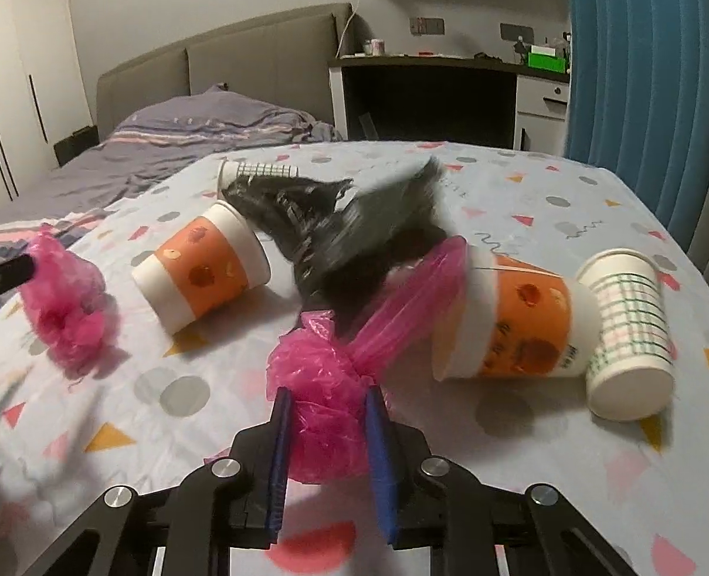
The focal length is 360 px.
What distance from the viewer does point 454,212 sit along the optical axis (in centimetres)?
35.8

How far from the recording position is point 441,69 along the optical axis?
1.29m

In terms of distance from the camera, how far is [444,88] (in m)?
1.35

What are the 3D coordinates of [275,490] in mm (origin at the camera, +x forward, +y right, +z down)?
(70, -17, 44)

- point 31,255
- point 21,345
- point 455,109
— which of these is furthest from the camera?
point 455,109

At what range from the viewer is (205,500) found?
0.06 m

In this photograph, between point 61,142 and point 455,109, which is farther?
point 61,142

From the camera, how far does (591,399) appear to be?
0.15 m

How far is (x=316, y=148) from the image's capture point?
1.952 feet

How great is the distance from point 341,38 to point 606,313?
1767mm

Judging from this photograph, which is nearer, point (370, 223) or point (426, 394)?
point (370, 223)

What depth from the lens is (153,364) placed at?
20.8 centimetres

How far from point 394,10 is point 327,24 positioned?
367 mm

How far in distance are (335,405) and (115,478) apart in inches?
5.33

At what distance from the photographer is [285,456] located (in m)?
0.09

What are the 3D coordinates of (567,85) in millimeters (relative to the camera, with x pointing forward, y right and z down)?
(1015, 790, -749)

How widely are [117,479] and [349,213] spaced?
179mm

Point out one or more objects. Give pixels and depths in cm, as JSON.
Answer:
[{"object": "black bag", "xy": [348, 228], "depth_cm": 15.2}, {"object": "knotted pink plastic bag", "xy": [319, 369], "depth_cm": 11.7}, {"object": "dark desk", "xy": [430, 99], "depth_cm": 142.7}]
